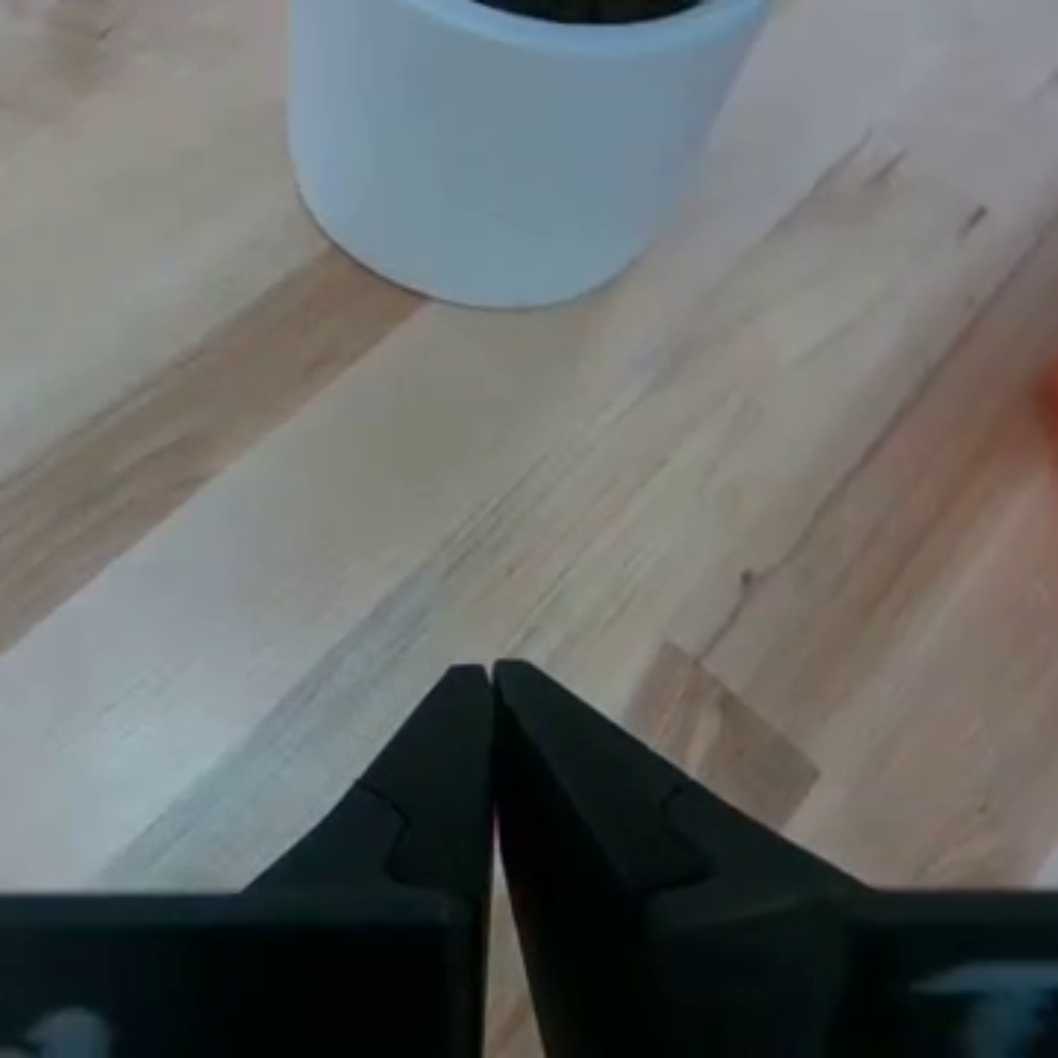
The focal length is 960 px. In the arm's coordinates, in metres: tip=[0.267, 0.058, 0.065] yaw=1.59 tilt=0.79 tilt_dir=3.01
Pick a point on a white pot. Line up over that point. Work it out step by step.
White pot: at (498, 133)
Where the gripper would land: (398, 808)
Offset right in the picture ≈ 0.012 m
Offset up in the picture ≈ 0.115 m
Picture right, in the arm's axes = (cos(yaw), sin(yaw)) = (cos(1.59), sin(1.59)) = (-0.019, 1.000)
Picture up, in the arm's axes = (-sin(yaw), cos(yaw)) = (-1.000, -0.019)
Move = offset right × picture right + offset up × picture up = 0.012 × (-0.019, 1.000) + 0.115 × (-1.000, -0.019) = (-0.115, 0.010) m
Goal = tip + move = (0.267, 0.058) + (-0.115, 0.010) = (0.152, 0.068) m
Length of the move = √((-0.115)² + 0.010²) = 0.115 m
Lined up before the move (within 0.02 m)? 0.115 ≥ 0.02, so no
